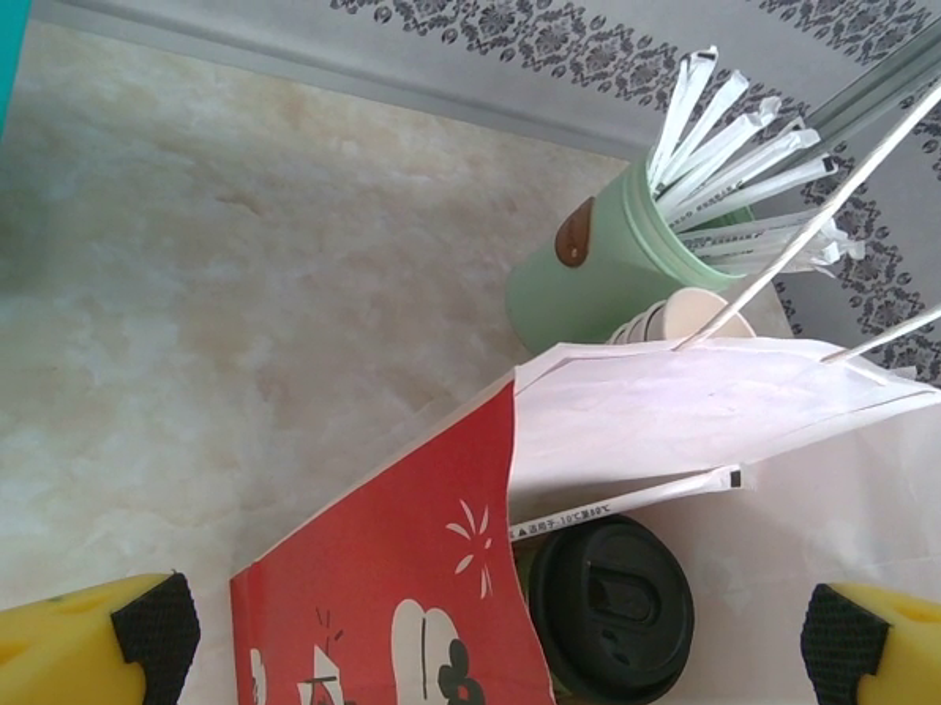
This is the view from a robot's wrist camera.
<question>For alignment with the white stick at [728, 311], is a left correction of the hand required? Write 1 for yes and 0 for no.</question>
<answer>0</answer>
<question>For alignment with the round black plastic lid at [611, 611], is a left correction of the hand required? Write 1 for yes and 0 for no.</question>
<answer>0</answer>
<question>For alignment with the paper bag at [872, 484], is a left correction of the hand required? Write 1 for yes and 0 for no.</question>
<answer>0</answer>
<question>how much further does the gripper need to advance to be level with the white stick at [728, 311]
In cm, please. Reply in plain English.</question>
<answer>Counting only the direction the gripper points, the white stick at [728, 311] is ahead of the jaw tips by 7.0 centimeters.</answer>
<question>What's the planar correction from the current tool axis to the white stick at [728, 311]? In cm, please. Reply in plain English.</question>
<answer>To line the gripper up with the white stick at [728, 311] in its own frame, it should move 5.4 centimeters right and 2.3 centimeters up.</answer>
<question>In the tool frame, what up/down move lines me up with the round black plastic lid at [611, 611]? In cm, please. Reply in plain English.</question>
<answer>In the gripper's frame, the vertical correction needed to align with the round black plastic lid at [611, 611] is 14.1 centimeters down.</answer>
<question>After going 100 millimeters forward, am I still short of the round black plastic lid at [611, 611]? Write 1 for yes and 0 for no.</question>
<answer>1</answer>
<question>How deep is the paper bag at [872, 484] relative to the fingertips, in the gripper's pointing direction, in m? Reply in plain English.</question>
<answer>Looking down the gripper's axis, the fingertips are behind the paper bag at [872, 484] by 0.142 meters.</answer>
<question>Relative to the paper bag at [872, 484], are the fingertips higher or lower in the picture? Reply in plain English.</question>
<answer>The fingertips are lower in the picture.</answer>
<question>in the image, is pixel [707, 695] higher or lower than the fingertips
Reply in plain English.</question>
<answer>Pixel [707, 695] is lower in the image.</answer>
